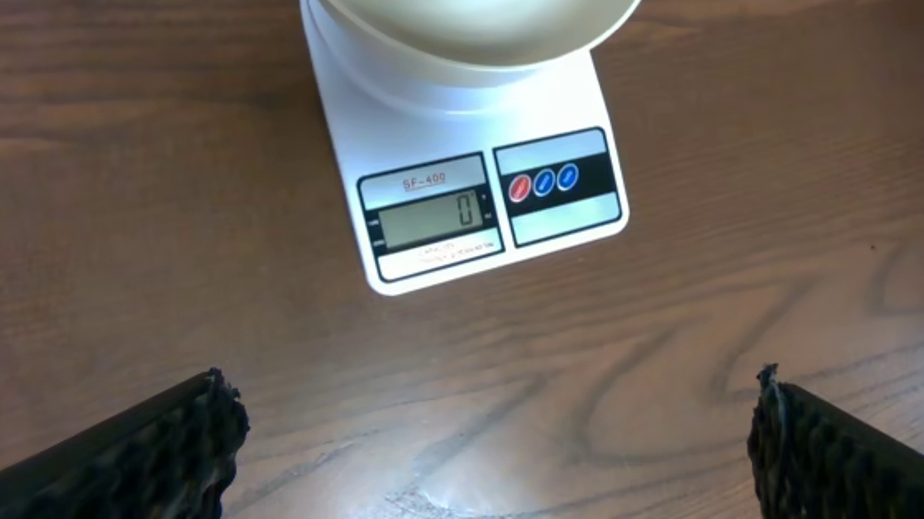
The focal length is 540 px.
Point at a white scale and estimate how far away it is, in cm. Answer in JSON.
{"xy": [485, 189], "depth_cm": 28.8}
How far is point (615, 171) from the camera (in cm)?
31.0
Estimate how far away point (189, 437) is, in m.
0.082
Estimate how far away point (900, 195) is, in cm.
38.6
